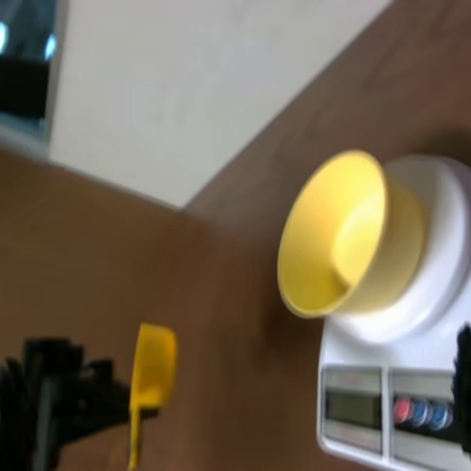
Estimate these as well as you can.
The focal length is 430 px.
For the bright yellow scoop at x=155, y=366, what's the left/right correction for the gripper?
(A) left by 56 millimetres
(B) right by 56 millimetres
A
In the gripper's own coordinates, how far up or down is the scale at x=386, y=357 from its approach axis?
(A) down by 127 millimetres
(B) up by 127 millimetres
A
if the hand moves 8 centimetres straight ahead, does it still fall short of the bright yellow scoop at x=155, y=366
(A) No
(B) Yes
B
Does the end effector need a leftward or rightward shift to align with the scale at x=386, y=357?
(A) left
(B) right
B
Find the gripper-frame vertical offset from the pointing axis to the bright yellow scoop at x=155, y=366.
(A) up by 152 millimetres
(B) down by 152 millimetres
B
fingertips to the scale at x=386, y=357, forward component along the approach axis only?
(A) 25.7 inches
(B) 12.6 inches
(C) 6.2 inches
C
